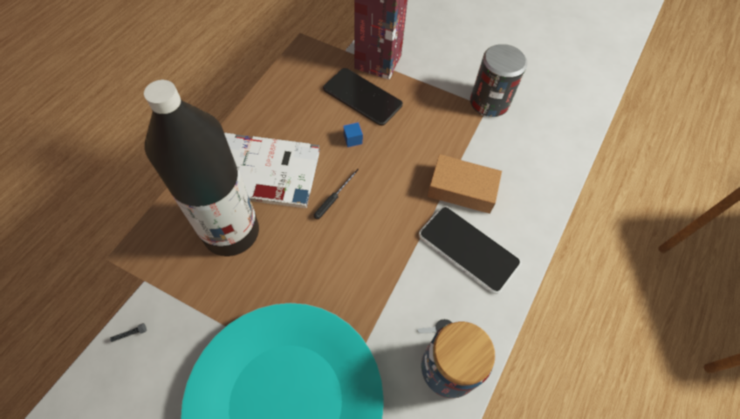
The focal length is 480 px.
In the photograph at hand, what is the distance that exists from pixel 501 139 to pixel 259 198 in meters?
0.430

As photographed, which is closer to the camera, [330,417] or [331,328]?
[330,417]

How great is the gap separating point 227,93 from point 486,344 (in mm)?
1578

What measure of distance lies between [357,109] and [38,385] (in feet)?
3.966

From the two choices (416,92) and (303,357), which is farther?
(416,92)

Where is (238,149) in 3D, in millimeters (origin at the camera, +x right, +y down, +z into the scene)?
(-221, -100, 807)

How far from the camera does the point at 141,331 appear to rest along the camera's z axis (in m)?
0.660

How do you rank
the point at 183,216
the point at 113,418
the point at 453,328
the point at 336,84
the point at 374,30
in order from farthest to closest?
the point at 336,84 → the point at 374,30 → the point at 183,216 → the point at 113,418 → the point at 453,328

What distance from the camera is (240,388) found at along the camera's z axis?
63.3 centimetres

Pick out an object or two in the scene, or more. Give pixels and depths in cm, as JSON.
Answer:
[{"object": "book", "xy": [275, 168], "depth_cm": 79.0}, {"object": "can", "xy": [497, 79], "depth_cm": 78.7}, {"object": "bolt", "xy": [139, 329], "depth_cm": 65.8}, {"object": "bottle", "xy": [199, 171], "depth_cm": 53.2}]

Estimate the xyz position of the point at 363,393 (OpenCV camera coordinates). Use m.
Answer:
(-0.009, 0.239, 0.625)

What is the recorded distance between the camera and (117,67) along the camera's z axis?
6.240 ft

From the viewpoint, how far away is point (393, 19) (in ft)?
2.586

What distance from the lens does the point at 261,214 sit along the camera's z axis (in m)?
0.763

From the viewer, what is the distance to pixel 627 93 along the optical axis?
6.275 feet

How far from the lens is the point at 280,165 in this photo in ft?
2.605

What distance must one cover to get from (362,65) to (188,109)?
46.5cm

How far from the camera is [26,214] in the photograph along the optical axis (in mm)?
1581
